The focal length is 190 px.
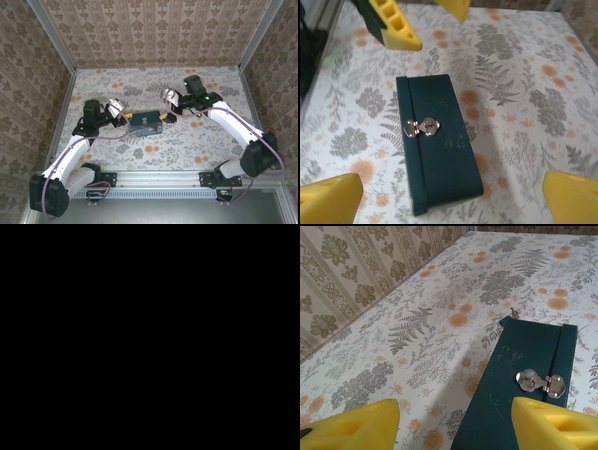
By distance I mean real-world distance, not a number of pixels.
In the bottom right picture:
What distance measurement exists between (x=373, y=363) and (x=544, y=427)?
392mm

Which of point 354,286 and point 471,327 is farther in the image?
point 354,286

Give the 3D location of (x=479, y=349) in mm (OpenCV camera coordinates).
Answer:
(59, 23, 367)

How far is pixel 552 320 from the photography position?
377mm

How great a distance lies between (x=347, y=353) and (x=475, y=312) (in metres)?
0.32

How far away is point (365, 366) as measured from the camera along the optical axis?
0.40 metres

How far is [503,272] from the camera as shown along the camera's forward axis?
0.54 m

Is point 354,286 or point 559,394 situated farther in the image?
point 354,286

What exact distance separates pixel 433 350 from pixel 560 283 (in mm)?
349

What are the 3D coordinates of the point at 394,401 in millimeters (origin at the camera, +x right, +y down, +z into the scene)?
(-27, 31, 90)

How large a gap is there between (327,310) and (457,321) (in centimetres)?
35.0

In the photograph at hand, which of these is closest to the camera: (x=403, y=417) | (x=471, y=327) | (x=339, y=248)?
(x=403, y=417)

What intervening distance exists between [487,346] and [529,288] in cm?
20.9

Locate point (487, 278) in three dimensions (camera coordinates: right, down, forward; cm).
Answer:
(10.9, -16.9, 53.0)

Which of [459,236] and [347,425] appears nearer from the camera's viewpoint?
[347,425]

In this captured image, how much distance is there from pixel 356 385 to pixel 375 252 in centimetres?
39.2

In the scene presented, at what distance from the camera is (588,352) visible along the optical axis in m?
0.32

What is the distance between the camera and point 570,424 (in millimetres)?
68

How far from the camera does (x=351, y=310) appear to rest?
0.54 metres

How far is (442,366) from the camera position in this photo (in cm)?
35.9

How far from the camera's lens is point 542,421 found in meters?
0.07

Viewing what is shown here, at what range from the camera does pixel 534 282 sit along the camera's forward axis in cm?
47.4

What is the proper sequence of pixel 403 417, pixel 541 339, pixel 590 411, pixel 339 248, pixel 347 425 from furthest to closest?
pixel 339 248
pixel 403 417
pixel 590 411
pixel 541 339
pixel 347 425
